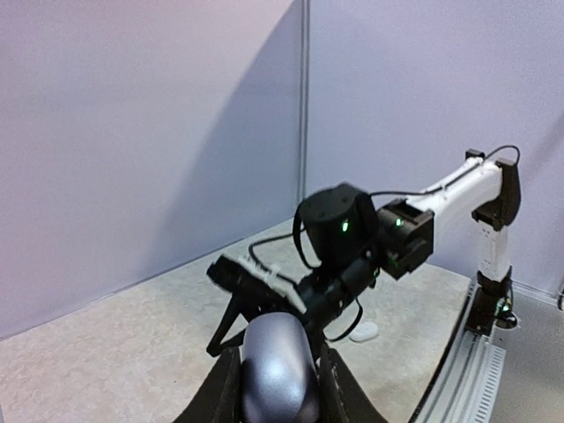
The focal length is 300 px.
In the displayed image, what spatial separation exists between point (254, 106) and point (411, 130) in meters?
0.505

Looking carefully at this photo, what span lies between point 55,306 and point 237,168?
671 millimetres

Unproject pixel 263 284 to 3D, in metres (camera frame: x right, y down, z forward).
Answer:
(-0.014, 0.068, 0.259)

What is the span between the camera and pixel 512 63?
0.579 metres

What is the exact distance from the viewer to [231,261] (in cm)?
25.1

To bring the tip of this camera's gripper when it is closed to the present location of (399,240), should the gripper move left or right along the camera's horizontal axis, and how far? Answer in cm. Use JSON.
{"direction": "right", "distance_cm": 13.1}

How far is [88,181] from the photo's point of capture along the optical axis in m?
0.601

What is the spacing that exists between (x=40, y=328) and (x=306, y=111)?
1104 mm

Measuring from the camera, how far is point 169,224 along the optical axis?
80.3 centimetres

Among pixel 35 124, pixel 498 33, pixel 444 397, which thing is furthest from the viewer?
pixel 498 33

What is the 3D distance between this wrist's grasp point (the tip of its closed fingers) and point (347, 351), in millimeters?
531

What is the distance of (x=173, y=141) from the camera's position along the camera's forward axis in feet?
2.455

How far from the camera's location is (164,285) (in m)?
0.745

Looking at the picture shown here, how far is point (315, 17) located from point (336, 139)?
0.475 m

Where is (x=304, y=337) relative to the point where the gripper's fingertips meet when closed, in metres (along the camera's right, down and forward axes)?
(0.009, -0.005, 0.011)

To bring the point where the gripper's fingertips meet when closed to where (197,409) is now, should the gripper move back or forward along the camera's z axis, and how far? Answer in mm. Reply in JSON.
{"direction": "back", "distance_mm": 34}

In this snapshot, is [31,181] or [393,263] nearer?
[393,263]

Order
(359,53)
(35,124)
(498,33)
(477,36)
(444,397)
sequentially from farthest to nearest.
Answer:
(359,53) > (477,36) > (498,33) > (35,124) > (444,397)

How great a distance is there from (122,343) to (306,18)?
117.6 cm

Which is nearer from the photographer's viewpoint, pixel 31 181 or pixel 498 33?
pixel 31 181

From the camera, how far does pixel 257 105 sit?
0.940 m

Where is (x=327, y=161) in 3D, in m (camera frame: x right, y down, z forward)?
(0.178, -0.169, 1.098)

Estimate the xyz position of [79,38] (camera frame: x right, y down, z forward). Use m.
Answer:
(-0.439, -0.371, 0.487)

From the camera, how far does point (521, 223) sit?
67.0 cm

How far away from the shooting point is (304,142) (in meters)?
1.140

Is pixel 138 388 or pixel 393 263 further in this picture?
pixel 138 388

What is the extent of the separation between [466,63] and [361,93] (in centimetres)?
36.6
